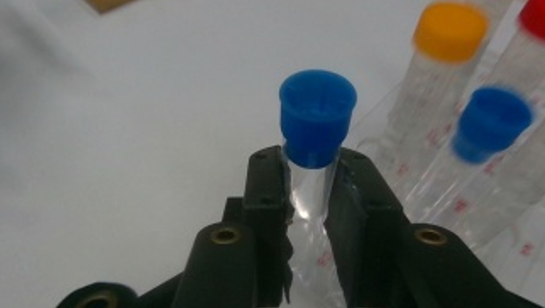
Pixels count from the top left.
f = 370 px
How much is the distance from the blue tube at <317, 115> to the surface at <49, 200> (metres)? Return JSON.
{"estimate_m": 0.209}

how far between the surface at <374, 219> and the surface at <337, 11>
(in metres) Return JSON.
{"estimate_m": 0.300}

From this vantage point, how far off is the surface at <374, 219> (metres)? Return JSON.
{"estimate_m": 0.074}

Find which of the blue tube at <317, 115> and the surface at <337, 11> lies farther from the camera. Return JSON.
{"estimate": "surface at <337, 11>"}

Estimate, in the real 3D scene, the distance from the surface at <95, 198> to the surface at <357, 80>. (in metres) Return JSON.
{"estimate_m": 0.198}

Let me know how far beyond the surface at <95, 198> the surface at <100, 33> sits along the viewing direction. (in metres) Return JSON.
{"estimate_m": 0.102}

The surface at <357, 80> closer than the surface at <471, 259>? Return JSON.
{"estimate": false}

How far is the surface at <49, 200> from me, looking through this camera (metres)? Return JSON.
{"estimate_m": 0.217}

